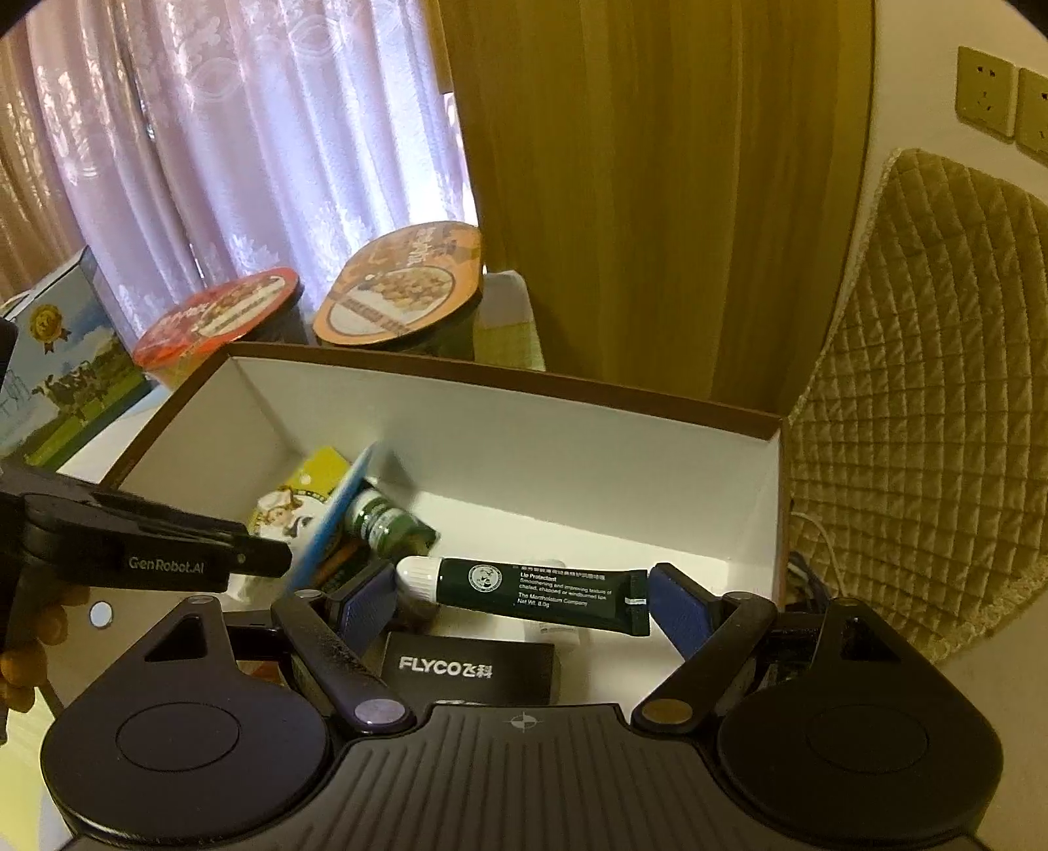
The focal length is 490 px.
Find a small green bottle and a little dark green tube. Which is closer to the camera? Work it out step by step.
Small green bottle: at (384, 521), depth ~ 27.1 cm
Little dark green tube: at (544, 593), depth ~ 13.2 cm
Depths: 13.2 < 27.1
Answer: little dark green tube
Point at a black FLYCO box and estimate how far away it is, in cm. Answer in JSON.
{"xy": [475, 668], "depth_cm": 19.7}
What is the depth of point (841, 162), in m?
0.432
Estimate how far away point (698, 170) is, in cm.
44.8
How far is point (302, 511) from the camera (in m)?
0.296
